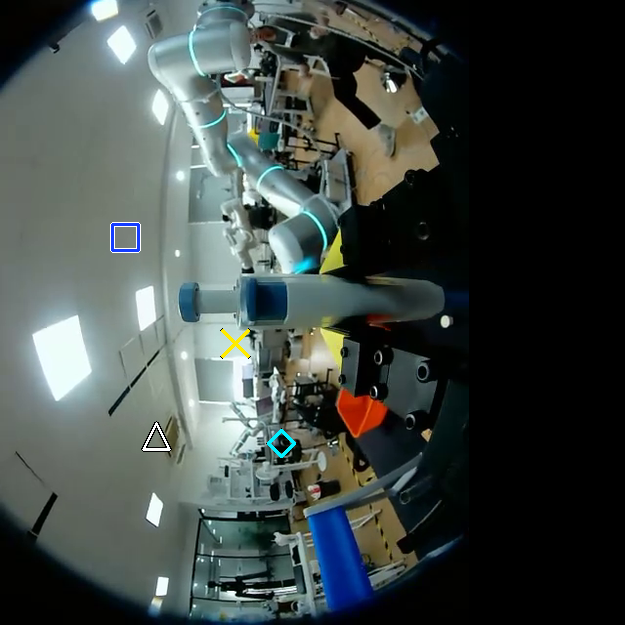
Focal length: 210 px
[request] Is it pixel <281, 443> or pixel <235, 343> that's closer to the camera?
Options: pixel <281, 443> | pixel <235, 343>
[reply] pixel <281, 443>
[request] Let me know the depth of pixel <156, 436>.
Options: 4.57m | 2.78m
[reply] 2.78m
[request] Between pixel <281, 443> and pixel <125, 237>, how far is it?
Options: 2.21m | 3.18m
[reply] 3.18m
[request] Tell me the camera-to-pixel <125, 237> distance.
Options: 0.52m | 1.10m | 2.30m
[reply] 2.30m
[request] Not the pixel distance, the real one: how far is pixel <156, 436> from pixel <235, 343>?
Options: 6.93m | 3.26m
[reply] 3.26m
